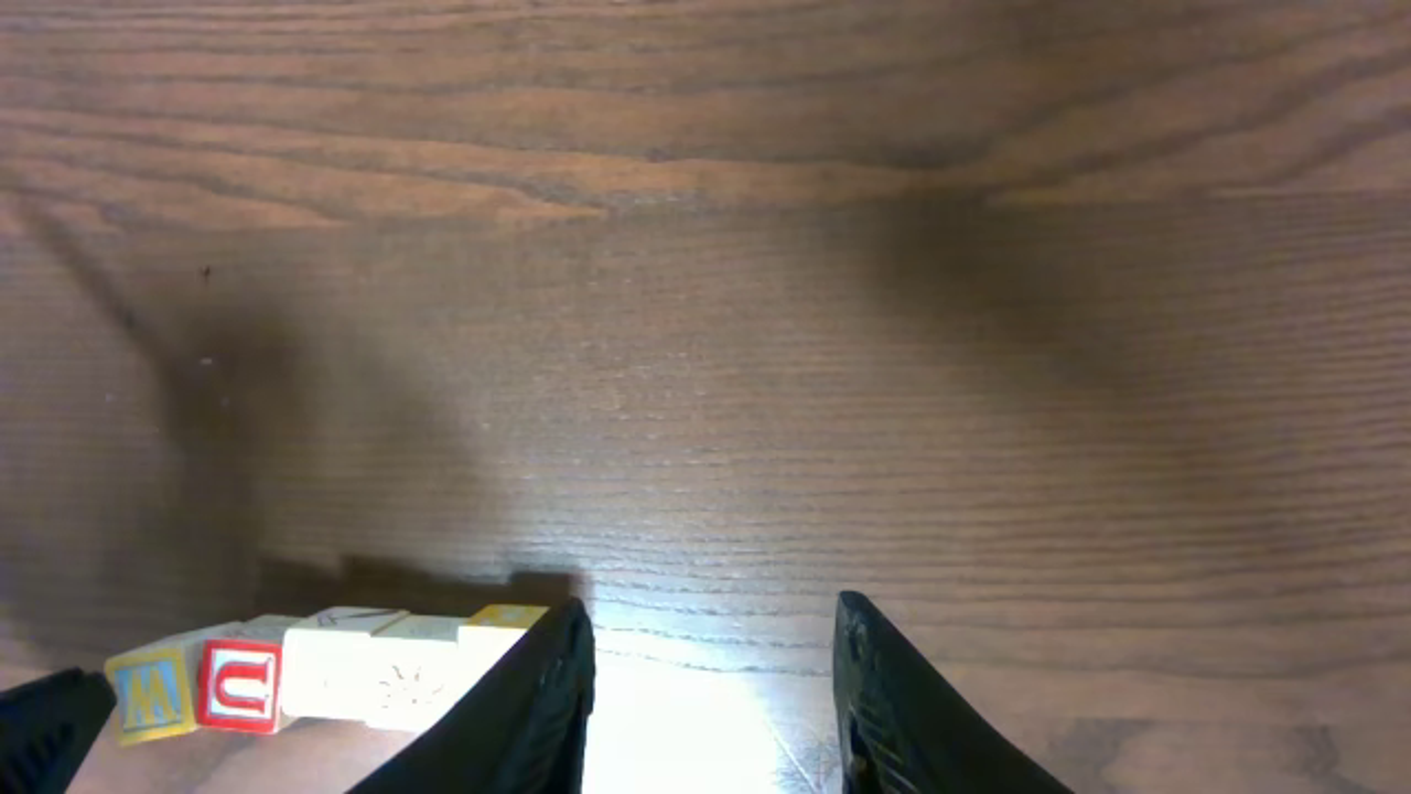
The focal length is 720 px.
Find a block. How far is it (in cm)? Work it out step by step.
Pixel: (325, 691)
Opposite edges: (339, 716), (346, 606)
Apparent span = √((346 - 339)² + (716 - 606)²) = 110 px
Physical span ≈ 3.8 cm
Depth = focal length · physical span / apparent span = 720 · 3.8 / 110 = 24.9 cm
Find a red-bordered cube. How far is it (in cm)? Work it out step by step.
Pixel: (243, 662)
Opposite edges: (239, 640), (239, 731)
Apparent span = 731 - 640 = 91 px
Physical span ≈ 3.0 cm
Depth = focal length · physical span / apparent span = 720 · 3.0 / 91 = 23.7 cm
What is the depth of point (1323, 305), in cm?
24.3
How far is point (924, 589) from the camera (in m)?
0.25
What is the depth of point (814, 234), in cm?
26.1
